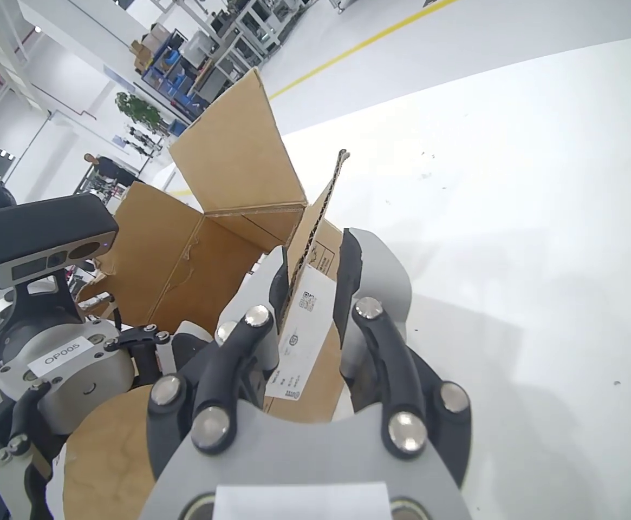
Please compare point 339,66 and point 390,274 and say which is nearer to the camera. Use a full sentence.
Of point 339,66 and point 390,274, nearest the camera position is point 390,274.
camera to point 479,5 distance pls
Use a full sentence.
The range from the camera to point 479,5 is 133.5 cm.
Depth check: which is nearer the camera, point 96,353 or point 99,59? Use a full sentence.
Comparing point 96,353 with point 99,59, the nearer to the camera is point 96,353.
